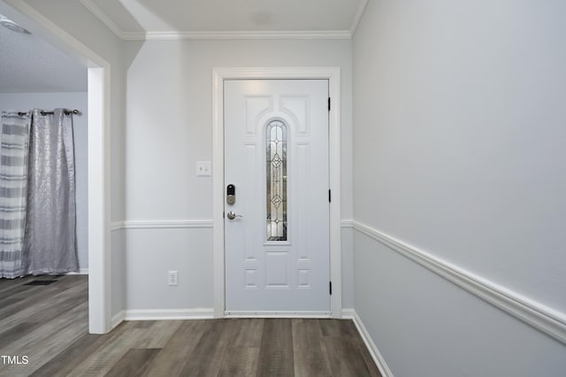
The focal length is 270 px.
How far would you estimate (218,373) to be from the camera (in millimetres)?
1656

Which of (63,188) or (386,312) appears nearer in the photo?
(386,312)

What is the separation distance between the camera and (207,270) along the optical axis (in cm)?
237

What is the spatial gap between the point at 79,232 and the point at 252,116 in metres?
3.03

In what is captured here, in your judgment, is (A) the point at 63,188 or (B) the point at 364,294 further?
(A) the point at 63,188

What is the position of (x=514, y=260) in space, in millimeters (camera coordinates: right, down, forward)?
(596, 186, 696)

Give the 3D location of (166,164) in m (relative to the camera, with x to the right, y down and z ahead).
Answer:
(-1.02, -0.21, 2.38)

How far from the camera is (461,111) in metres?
0.89

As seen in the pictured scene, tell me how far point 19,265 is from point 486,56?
5023 millimetres

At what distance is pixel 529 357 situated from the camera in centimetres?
66

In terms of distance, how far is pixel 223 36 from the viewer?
2346 mm

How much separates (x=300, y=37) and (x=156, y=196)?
6.14 feet

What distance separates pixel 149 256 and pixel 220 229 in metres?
0.67

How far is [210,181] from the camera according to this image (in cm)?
238

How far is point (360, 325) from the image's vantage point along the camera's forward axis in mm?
2119

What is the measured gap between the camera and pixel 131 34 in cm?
235

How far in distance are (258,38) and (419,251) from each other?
2.14 m

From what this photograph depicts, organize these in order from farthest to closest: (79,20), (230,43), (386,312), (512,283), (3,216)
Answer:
(3,216)
(230,43)
(79,20)
(386,312)
(512,283)

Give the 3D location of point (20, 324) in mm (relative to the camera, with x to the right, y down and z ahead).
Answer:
(-2220, 1149, 2289)

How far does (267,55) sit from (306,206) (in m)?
1.37

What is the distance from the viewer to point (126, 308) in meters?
2.36

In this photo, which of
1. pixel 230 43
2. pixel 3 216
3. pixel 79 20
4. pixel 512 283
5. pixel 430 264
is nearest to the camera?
pixel 512 283

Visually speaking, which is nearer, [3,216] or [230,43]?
[230,43]
